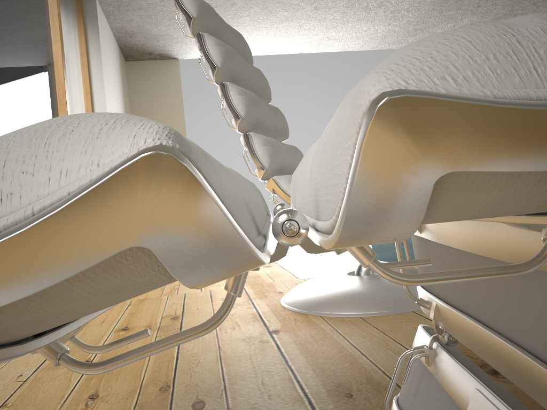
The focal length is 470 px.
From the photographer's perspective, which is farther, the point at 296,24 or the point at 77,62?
the point at 296,24

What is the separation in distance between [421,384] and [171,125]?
6515 mm

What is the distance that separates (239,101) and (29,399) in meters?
0.85

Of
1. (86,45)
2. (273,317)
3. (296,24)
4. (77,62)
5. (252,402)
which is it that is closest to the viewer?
(252,402)

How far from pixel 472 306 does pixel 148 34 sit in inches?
232

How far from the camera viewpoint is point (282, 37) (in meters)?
6.32

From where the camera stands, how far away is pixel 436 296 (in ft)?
1.79

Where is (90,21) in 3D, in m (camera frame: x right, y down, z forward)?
(-1.78, -1.64, 4.58)

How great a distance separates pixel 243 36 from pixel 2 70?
161 inches

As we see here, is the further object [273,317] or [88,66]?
[88,66]

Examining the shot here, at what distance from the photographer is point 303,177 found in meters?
0.38

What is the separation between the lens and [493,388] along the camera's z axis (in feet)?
1.42

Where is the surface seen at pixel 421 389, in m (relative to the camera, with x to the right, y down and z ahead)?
(0.17, 0.23, 0.55)

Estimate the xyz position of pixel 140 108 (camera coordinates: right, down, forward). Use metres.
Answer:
(-1.87, -1.17, 6.69)

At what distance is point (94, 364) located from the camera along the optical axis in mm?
221

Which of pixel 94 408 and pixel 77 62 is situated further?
pixel 77 62

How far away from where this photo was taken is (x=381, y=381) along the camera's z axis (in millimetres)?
809

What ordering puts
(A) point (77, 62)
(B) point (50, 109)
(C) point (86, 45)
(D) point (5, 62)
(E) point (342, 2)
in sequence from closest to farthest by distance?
(D) point (5, 62)
(B) point (50, 109)
(A) point (77, 62)
(C) point (86, 45)
(E) point (342, 2)

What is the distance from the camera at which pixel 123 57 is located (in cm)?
641

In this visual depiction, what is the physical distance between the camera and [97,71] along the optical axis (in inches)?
180

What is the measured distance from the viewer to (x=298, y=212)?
0.25 meters

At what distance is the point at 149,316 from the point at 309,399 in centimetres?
85

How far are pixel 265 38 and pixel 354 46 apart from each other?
149 centimetres
